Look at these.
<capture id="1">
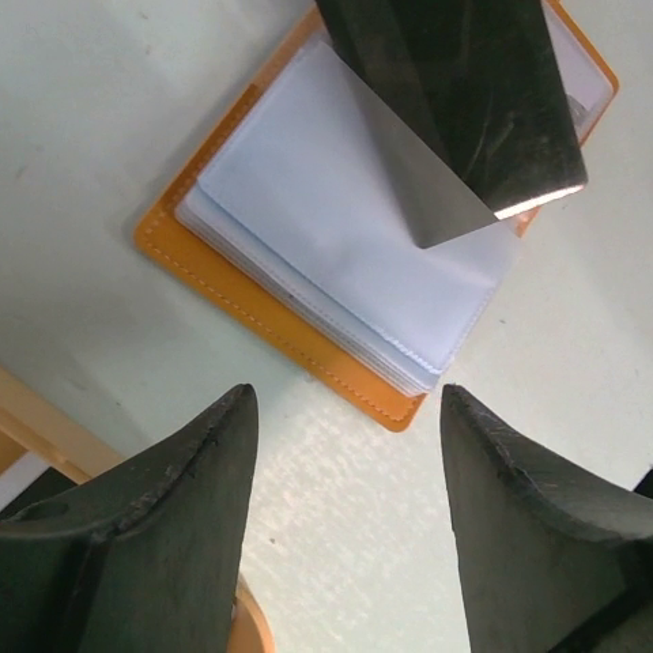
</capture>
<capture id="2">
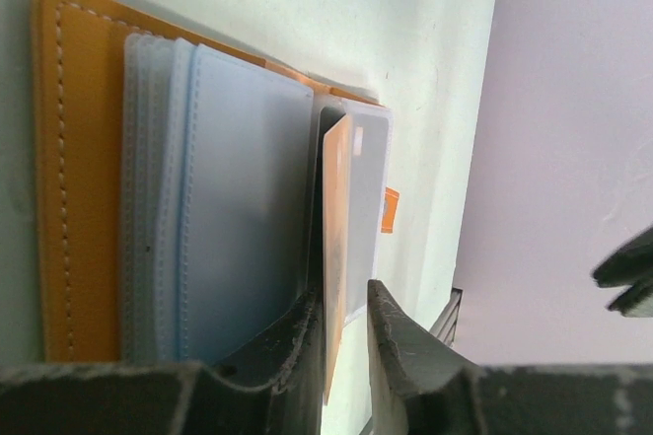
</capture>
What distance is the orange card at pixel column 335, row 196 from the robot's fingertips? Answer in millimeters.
Estimated at 32mm.

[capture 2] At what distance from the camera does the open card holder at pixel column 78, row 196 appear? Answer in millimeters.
About 76mm.

